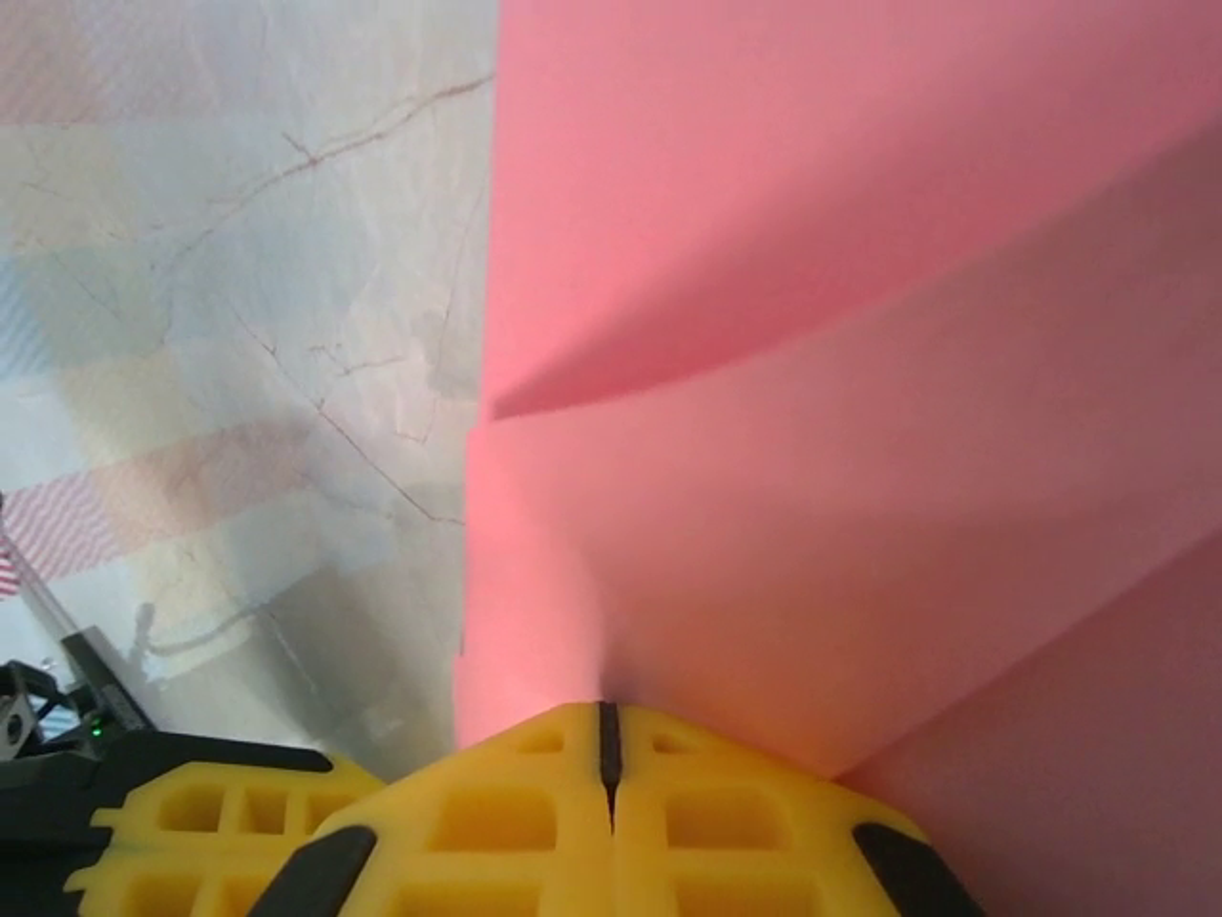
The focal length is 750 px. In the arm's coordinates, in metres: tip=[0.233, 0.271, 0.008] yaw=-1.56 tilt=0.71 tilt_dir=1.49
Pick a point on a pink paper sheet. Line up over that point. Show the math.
Pink paper sheet: pixel (854, 367)
Spot straight below the gripper: (625, 734)
Error right in the picture ≈ 0.025 m
Error up in the picture ≈ 0.052 m
Picture right, in the arm's axes = (cos(yaw), sin(yaw)) = (cos(-1.56), sin(-1.56)) = (0.011, -1.000)
Picture up, in the arm's axes = (-sin(yaw), cos(yaw)) = (1.000, 0.011)
Move = error right × picture right + error up × picture up = 0.025 × (0.011, -1.000) + 0.052 × (1.000, 0.011) = (0.052, -0.024) m
Goal = tip + move = (0.233, 0.271) + (0.052, -0.024) = (0.285, 0.247) m
Distance to move = √(0.052² + (-0.024)²) = 0.057 m
Lined up before moving (within 0.02 m)? 0.057 ≥ 0.02, so no
